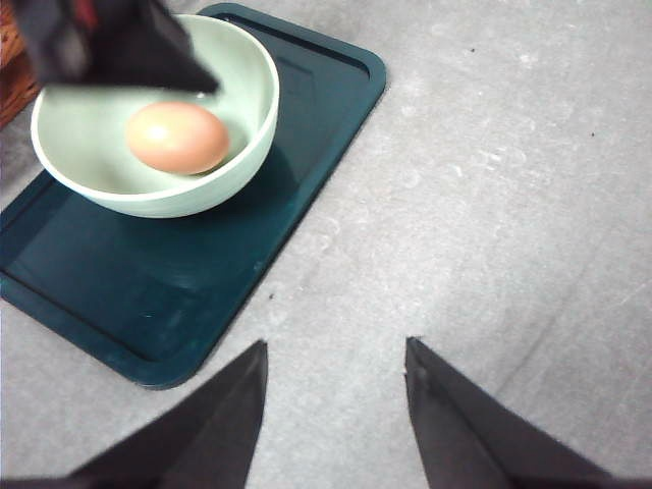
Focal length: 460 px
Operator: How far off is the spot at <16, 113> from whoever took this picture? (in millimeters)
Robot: 331 mm.
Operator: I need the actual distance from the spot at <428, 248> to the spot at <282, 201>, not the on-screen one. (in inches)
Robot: 3.7 in.
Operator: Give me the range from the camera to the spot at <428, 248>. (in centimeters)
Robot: 27.6 cm.
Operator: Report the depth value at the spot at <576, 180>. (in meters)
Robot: 0.295 m.
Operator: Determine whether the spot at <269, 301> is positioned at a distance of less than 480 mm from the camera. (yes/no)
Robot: Yes.
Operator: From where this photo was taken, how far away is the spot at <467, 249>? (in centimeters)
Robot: 27.5 cm.
